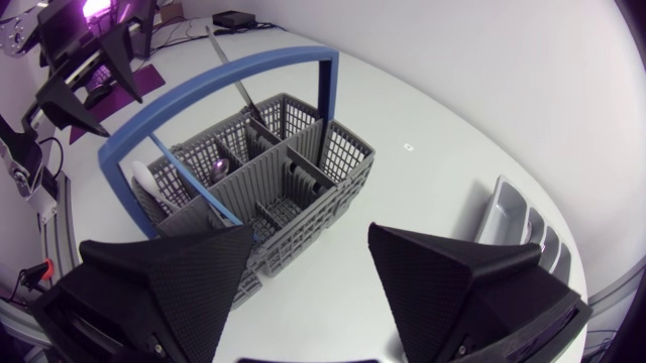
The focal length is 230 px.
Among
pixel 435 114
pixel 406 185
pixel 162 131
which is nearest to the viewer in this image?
pixel 406 185

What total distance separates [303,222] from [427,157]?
332 mm

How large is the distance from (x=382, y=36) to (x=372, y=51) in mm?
65

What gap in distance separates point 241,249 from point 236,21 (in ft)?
3.419

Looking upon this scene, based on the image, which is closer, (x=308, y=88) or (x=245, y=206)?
(x=245, y=206)

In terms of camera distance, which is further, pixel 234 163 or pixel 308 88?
pixel 308 88

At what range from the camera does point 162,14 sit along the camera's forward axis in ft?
4.598

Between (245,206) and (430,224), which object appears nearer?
(245,206)

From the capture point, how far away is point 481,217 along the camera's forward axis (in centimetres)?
33.0

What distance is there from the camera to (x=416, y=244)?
0.069 m

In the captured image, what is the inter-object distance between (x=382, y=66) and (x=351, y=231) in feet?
1.886

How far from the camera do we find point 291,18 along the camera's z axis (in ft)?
2.620

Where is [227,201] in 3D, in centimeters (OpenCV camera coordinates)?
(-8.4, 3.1, 21.3)

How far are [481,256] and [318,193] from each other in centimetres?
19.2

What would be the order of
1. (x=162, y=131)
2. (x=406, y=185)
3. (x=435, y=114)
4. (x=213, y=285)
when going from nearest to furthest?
1. (x=213, y=285)
2. (x=406, y=185)
3. (x=162, y=131)
4. (x=435, y=114)

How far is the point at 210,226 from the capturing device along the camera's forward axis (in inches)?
8.26

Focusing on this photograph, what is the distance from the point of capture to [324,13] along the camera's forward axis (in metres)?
0.683

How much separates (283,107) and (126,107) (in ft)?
1.614

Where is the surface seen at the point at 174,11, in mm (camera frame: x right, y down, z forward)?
(-1307, -1485, 1464)

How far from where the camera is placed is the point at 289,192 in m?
0.279

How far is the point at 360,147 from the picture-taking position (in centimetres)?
24.7

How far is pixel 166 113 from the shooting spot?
10.7cm

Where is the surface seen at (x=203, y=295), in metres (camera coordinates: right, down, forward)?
(-0.037, 0.042, 0.061)
